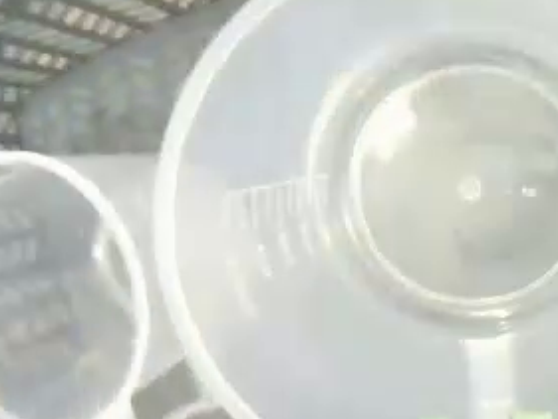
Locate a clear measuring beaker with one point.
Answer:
[459,201]

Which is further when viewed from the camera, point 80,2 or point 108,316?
point 108,316

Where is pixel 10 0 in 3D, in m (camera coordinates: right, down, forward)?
(-0.100, -0.076, 0.246)

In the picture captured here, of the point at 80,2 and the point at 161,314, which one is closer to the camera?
the point at 161,314

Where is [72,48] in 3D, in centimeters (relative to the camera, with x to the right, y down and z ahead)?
(-9.6, -7.3, 31.8)

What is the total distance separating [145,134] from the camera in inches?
13.08

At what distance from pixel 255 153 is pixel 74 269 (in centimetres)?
19.0

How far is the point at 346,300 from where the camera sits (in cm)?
16.8

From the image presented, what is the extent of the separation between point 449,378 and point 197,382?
171 mm

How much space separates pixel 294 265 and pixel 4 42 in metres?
0.194

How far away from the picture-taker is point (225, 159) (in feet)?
0.403

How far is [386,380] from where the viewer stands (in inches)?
5.96

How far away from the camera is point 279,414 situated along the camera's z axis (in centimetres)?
11.9

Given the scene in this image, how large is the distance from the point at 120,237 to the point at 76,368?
79mm

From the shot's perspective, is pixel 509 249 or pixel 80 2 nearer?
pixel 509 249

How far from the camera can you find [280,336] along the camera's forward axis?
137 mm

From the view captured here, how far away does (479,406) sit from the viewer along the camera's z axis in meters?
0.143

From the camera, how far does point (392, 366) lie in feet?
0.520
